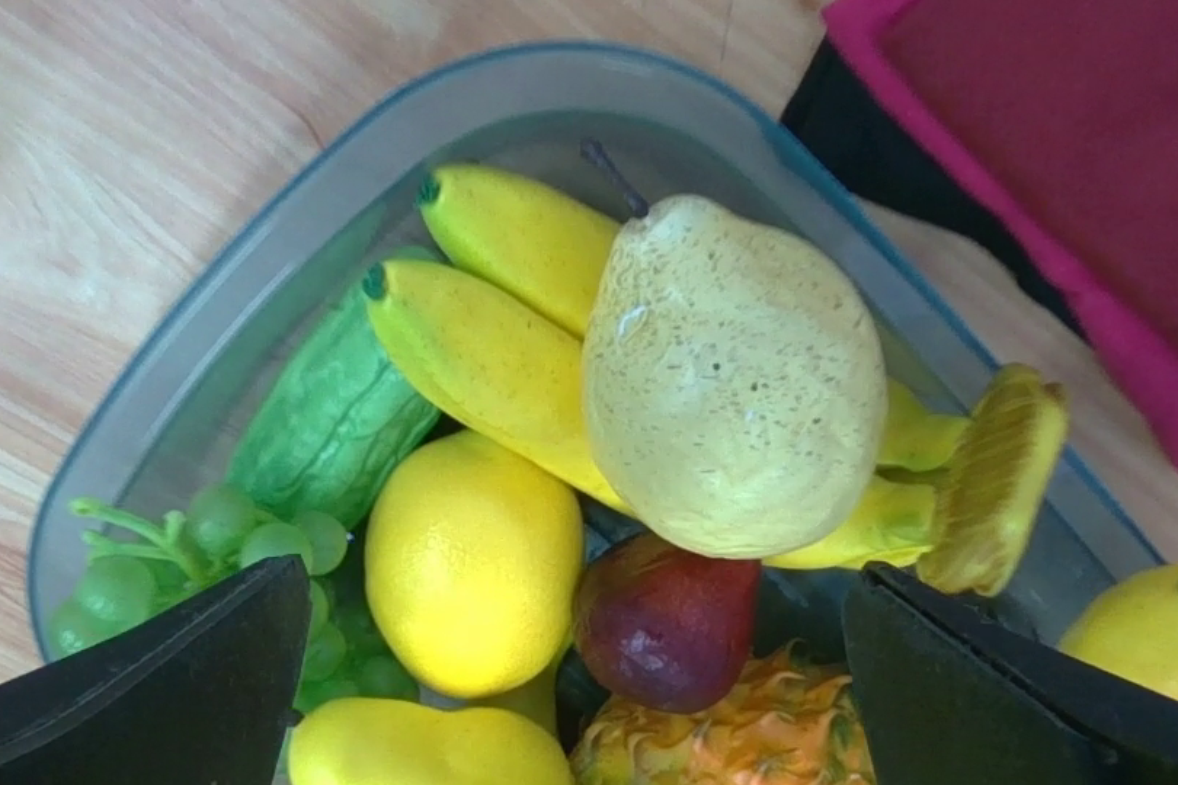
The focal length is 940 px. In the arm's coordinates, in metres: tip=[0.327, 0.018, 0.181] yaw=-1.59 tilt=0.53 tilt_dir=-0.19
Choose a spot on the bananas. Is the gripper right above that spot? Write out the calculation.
Bananas: at (496, 353)
Spot straight below the gripper: (535, 394)
Offset right in the image: about -0.010 m
Offset up in the image: about 0.014 m
Image right, in the arm's axes = (cos(yaw), sin(yaw)) = (cos(-1.59), sin(-1.59)) = (-0.019, -1.000)
Image up, in the arm's axes = (-sin(yaw), cos(yaw)) = (1.000, -0.019)
Move = offset right * image right + offset up * image up = -0.010 * (-0.019, -1.000) + 0.014 * (1.000, -0.019) = (0.014, 0.010) m
New position = tip + move = (0.327, 0.018) + (0.014, 0.010) = (0.341, 0.028) m
Length of the move = sqrt(0.014^2 + 0.010^2) = 0.017 m
Lined up (within 0.02 m)? 0.017 < 0.02, so yes
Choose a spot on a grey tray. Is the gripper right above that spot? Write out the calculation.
Grey tray: at (169, 397)
Spot straight below the gripper: (535, 394)
Offset right in the image: about -0.092 m
Offset up in the image: about 0.006 m
Image right, in the arm's axes = (cos(yaw), sin(yaw)) = (cos(-1.59), sin(-1.59)) = (-0.019, -1.000)
Image up, in the arm's axes = (-sin(yaw), cos(yaw)) = (1.000, -0.019)
Move = offset right * image right + offset up * image up = -0.092 * (-0.019, -1.000) + 0.006 * (1.000, -0.019) = (0.008, 0.092) m
New position = tip + move = (0.327, 0.018) + (0.008, 0.092) = (0.335, 0.110) m
Length of the move = sqrt(0.008^2 + 0.092^2) = 0.092 m
Lined up (within 0.02 m)? 0.092 >= 0.02, so no
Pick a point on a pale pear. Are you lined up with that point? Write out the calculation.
Pale pear: at (730, 375)
Spot straight below the gripper: (535, 394)
Offset right in the image: about 0.039 m
Offset up in the image: about 0.018 m
Image right, in the arm's axes = (cos(yaw), sin(yaw)) = (cos(-1.59), sin(-1.59)) = (-0.019, -1.000)
Image up, in the arm's axes = (-sin(yaw), cos(yaw)) = (1.000, -0.019)
Move = offset right * image right + offset up * image up = 0.039 * (-0.019, -1.000) + 0.018 * (1.000, -0.019) = (0.017, -0.039) m
New position = tip + move = (0.327, 0.018) + (0.017, -0.039) = (0.344, -0.021) m
Length of the move = sqrt(0.017^2 + (-0.039)^2) = 0.043 m
Lined up (within 0.02 m)? 0.043 >= 0.02, so no
